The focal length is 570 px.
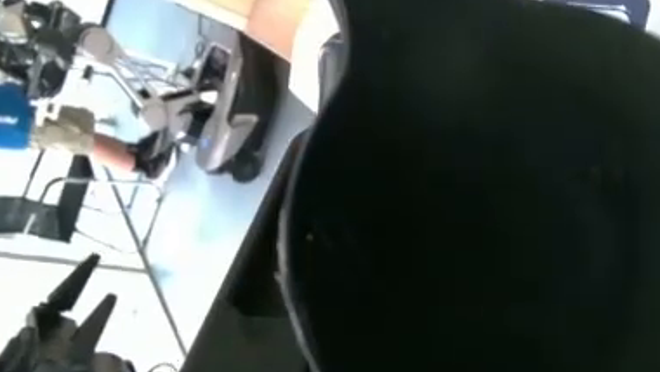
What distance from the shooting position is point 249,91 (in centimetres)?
214.2

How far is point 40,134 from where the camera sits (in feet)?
9.068

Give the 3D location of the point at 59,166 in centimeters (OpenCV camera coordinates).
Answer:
(-143.3, -10.9, 311.3)

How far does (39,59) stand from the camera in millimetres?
1881

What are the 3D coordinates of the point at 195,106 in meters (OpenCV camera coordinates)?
(-0.528, -0.314, 2.275)

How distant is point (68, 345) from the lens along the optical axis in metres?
0.594

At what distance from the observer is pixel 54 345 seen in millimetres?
591

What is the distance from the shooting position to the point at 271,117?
219.5 centimetres

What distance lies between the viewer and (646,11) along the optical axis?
0.319m

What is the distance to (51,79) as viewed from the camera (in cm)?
195.2

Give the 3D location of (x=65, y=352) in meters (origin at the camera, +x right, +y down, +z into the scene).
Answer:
(-0.263, 0.165, 0.586)

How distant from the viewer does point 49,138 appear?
109.35 inches
